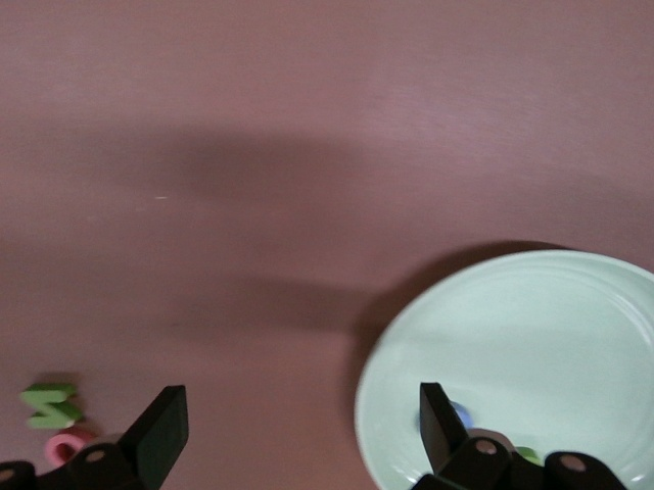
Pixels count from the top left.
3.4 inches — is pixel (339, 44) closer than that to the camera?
no

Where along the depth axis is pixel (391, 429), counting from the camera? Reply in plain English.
About 9.7 inches.

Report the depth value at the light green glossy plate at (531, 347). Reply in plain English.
The camera is 9.2 inches from the light green glossy plate at (531, 347).

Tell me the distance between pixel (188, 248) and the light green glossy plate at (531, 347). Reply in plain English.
Close to 8.4 inches.

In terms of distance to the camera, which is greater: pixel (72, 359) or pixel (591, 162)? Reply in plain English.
The more distant is pixel (72, 359).

